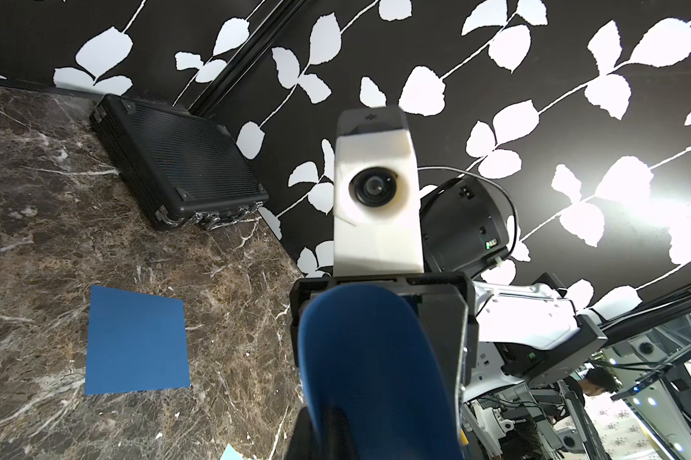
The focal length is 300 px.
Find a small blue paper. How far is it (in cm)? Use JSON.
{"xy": [137, 334], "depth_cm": 37.3}
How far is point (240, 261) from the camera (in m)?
0.616
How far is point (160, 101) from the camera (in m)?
0.694
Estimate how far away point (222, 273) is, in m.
0.556
